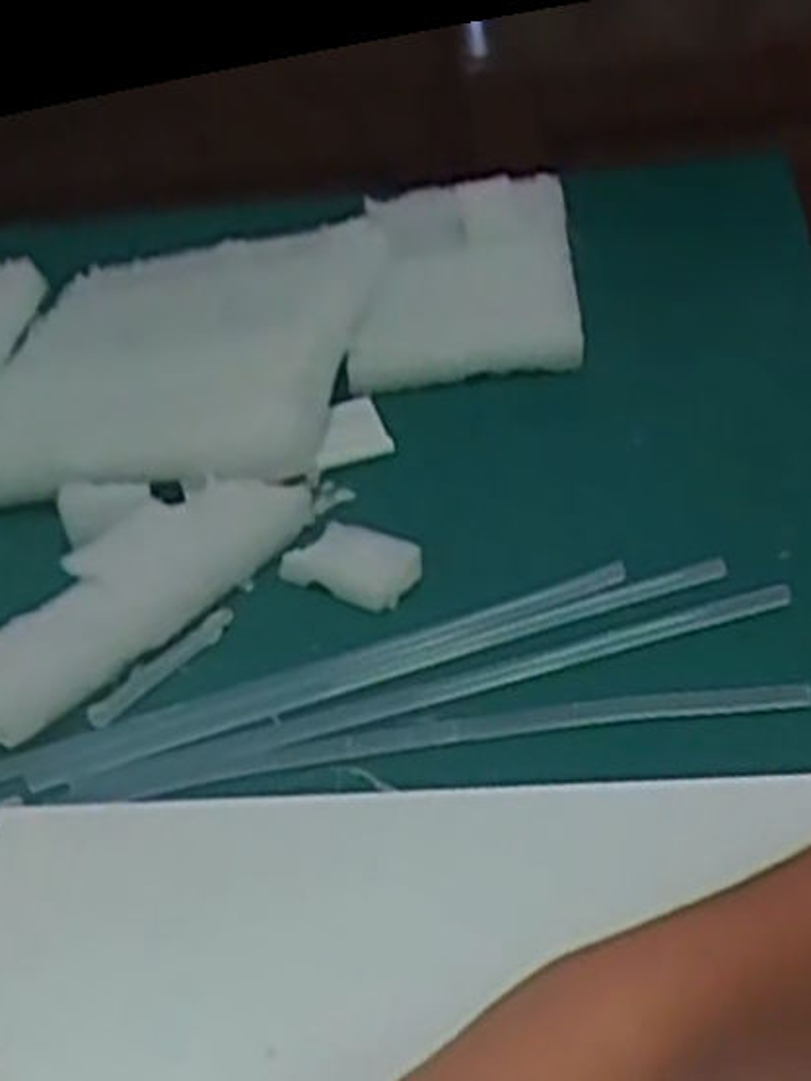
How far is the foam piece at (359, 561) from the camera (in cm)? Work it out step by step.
Edge pixels: (291, 550), (410, 590)
Real span: about 5.1 cm
Span in the image = sqrt((410 - 291)^2 + (590 - 550)^2) = 126 px
Focal length: about 1370 px
Depth = focal length * real span / span in the image = 1370 * 5.1 / 126 = 55.5 cm
